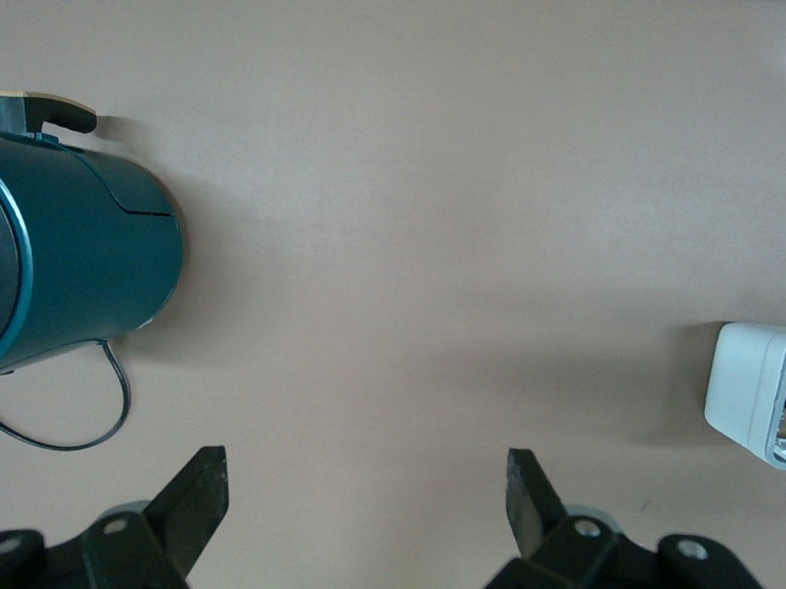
<question>Report the distance the large dark teal cylinder lies ahead of the fingertips along the gripper's heading. Measure in inches.</question>
<answer>10.7</answer>
<question>Sideways distance, fingertips to the large dark teal cylinder? Measure in inches. Use signs: + is right.</question>
<answer>-10.5</answer>
<question>In this camera frame, is the large dark teal cylinder above or below where the gripper is pointing, i.e. should it move up or down?</question>
<answer>up</answer>
